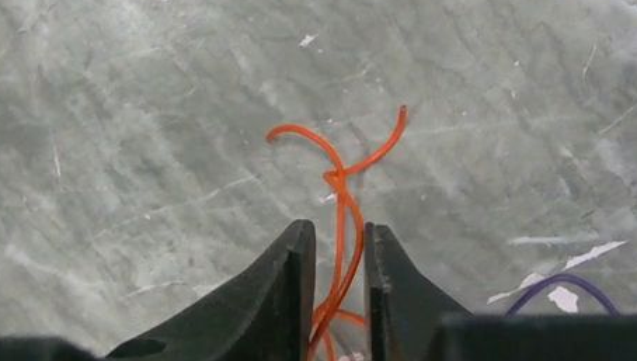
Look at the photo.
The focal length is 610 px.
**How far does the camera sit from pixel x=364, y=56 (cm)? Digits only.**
17.4

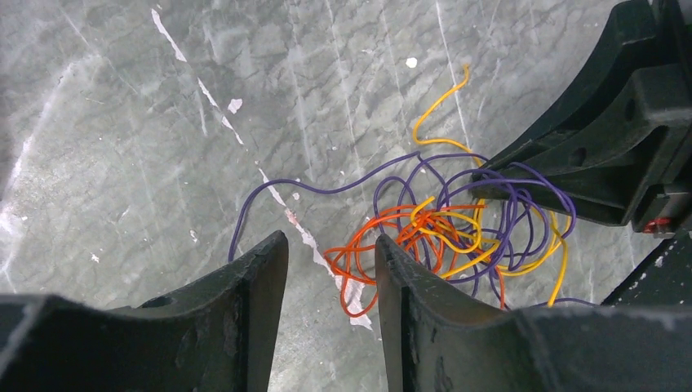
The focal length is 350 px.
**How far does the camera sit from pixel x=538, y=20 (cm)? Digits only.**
25.0

